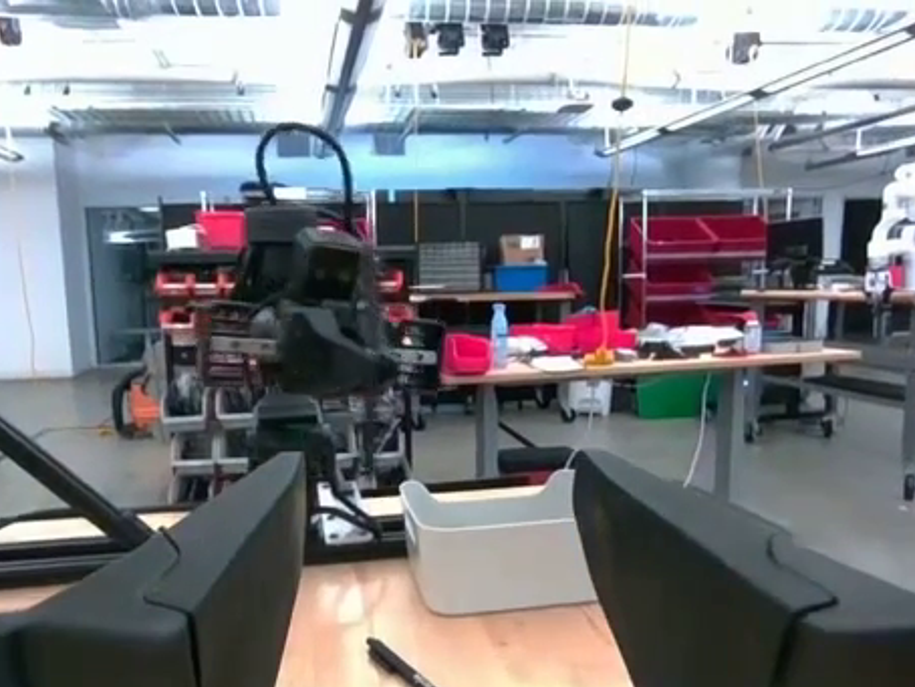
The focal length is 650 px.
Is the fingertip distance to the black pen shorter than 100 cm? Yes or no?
Yes.
